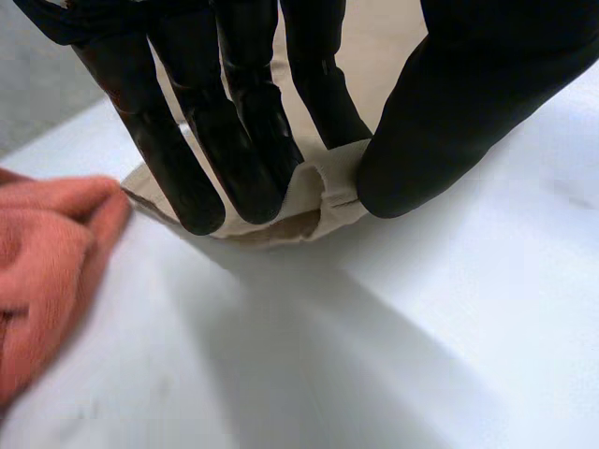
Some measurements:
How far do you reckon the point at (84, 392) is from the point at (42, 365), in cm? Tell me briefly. roughly 4 cm
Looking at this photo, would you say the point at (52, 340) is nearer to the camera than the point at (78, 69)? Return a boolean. true
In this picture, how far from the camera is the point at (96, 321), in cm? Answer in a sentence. The depth is 23 cm.
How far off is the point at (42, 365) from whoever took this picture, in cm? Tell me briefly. 22 cm, roughly.
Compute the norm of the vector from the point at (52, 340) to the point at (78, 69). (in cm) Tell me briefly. ~55 cm
